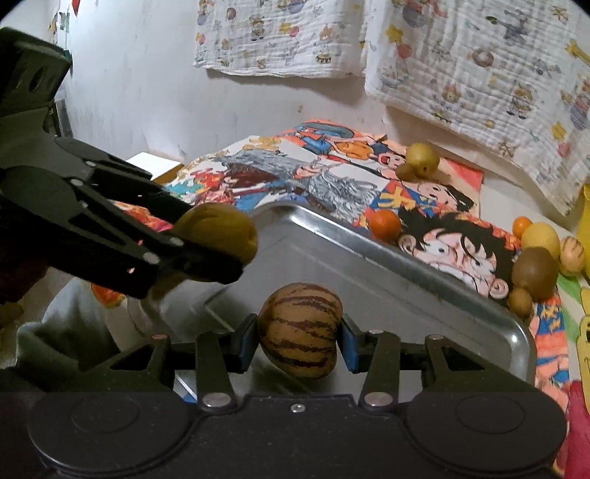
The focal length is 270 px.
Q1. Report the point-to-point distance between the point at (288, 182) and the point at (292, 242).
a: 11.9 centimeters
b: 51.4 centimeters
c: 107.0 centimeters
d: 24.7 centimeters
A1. a

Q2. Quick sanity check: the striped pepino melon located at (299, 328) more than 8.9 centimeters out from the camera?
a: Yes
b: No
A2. a

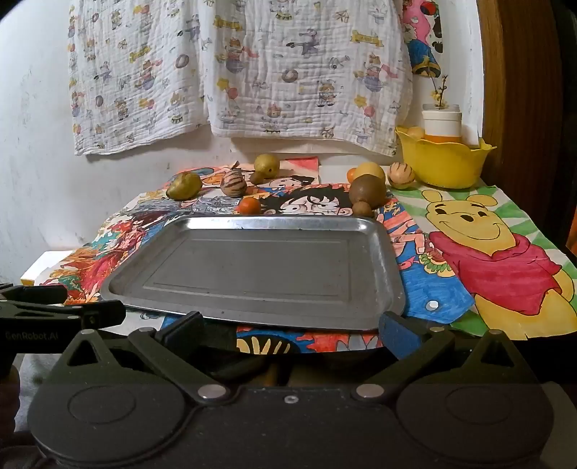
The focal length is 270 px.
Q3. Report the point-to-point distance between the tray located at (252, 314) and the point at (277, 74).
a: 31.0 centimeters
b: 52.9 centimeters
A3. b

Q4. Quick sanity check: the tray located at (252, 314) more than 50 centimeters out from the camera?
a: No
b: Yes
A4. a

